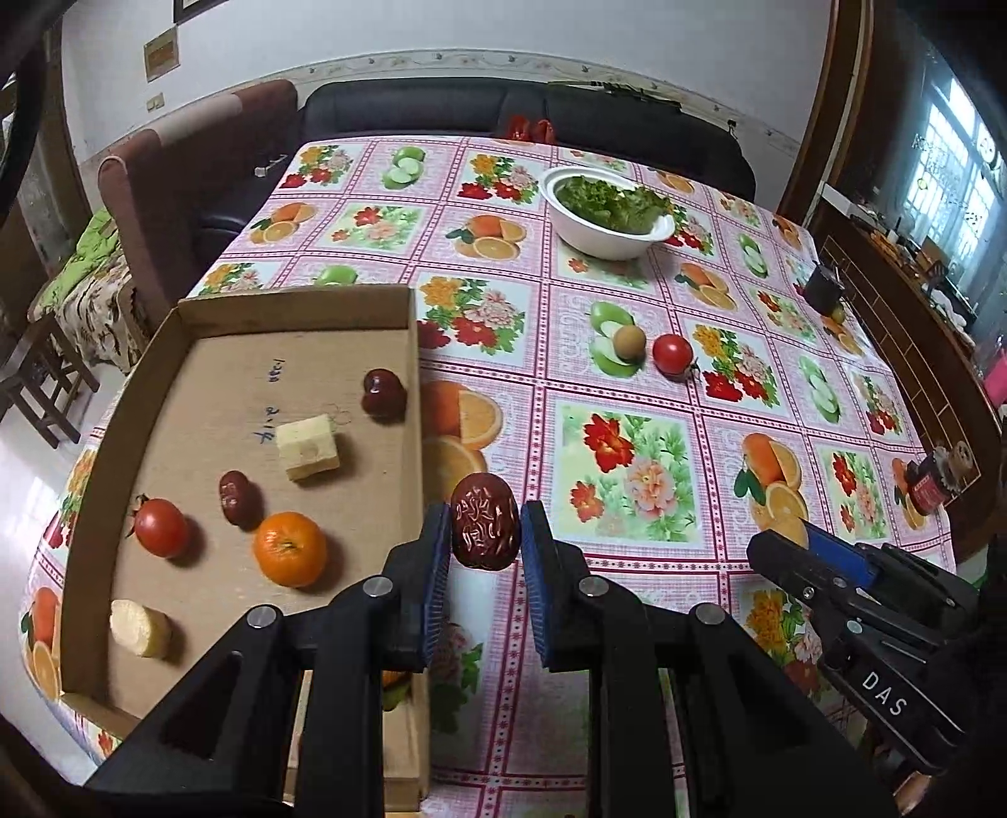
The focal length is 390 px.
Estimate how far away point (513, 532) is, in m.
0.113
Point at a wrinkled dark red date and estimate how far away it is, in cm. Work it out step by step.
Location: (484, 509)
Opposite edges: (484, 473), (487, 570)
Size in the image = √((487 - 484)² + (570 - 473)²) = 97 px
True size ≈ 3.1 cm
Depth = focal length × true size / size in the image = 390 × 3.1 / 97 = 12.5 cm
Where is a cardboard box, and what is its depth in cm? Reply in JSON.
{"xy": [232, 367], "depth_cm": 24.1}
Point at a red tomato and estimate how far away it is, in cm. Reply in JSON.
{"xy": [673, 353], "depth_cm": 26.1}
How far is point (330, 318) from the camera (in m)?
0.268
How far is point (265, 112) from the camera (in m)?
1.005
